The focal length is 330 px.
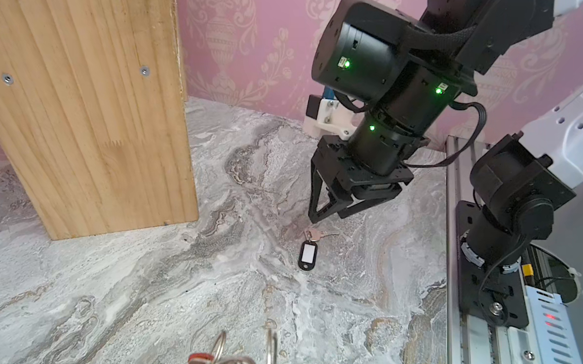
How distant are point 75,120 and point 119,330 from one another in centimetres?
21.9

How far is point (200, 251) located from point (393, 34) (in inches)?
12.70

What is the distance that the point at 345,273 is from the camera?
0.43m

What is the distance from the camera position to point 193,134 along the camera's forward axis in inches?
26.10

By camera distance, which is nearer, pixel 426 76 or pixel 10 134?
pixel 426 76

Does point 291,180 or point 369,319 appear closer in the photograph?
point 369,319

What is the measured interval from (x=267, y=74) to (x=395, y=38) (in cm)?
54.2

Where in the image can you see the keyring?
[307, 256]

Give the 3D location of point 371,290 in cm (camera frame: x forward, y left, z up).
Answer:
(40.9, -9.7, -12.6)

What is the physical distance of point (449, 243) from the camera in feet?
1.58

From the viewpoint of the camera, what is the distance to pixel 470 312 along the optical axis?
392 mm

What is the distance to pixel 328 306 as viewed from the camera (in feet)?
1.27

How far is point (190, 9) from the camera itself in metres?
0.76

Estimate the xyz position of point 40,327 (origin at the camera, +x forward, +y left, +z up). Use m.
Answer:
(0.335, 0.275, -0.149)

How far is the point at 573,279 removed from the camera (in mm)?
444

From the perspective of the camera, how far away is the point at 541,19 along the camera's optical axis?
0.26 metres

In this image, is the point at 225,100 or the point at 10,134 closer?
the point at 10,134

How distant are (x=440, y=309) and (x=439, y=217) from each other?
160 millimetres
